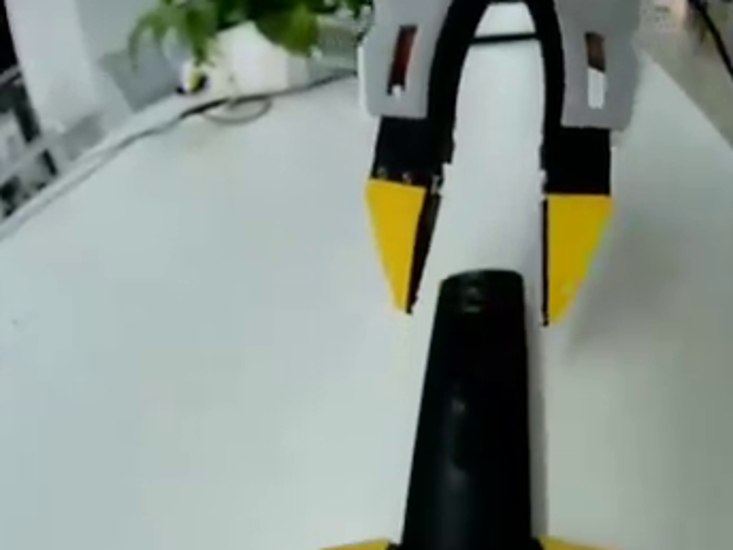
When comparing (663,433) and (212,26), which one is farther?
(212,26)

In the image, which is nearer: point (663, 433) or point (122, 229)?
point (663, 433)

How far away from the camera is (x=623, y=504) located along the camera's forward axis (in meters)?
0.112

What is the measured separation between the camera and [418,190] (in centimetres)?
14.8

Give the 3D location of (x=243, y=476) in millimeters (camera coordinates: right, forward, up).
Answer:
(-51, 160, -75)

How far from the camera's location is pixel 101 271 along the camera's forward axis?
346 millimetres

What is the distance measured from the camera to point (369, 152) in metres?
0.378

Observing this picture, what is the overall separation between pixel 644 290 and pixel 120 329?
1.002 feet

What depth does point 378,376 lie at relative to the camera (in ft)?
0.600

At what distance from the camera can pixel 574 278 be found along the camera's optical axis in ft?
0.464

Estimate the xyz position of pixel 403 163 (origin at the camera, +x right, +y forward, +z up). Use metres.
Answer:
(0.011, 0.148, 0.037)

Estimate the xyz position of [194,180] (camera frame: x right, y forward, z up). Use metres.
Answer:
(-0.184, 0.448, 0.100)

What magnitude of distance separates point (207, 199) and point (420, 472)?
1.088 feet

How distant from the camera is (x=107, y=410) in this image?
21.0 centimetres

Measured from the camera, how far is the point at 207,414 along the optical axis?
19.0 centimetres

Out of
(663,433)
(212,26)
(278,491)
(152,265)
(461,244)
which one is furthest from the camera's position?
(212,26)

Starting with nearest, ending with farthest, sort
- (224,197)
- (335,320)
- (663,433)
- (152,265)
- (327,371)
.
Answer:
(663,433) → (327,371) → (335,320) → (152,265) → (224,197)

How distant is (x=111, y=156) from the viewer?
2.422 feet

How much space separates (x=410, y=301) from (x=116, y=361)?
0.622 ft

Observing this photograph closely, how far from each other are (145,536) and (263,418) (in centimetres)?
7.4

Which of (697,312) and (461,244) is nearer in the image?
(697,312)

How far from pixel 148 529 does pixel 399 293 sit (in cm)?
14.2

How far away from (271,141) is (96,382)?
1.055 feet
